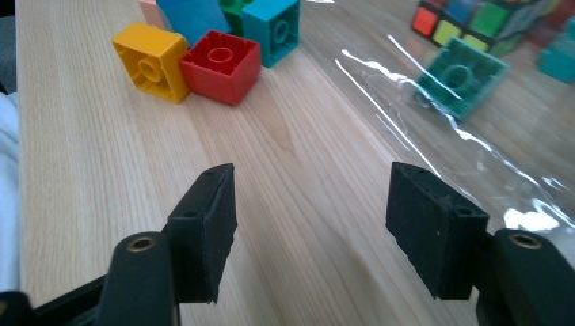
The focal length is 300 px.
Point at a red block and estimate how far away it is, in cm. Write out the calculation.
Position in the image: (221, 64)
Opposite edges: (187, 53), (255, 78)
Span in the image = sqrt((255 - 187)^2 + (78 - 53)^2) = 72 px
Physical span ≈ 3.9 cm
Distance from the camera = focal length * physical span / span in the image = 300 * 3.9 / 72 = 16.2 cm
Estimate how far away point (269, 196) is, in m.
0.135
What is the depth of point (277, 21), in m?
0.169
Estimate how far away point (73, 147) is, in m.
0.149
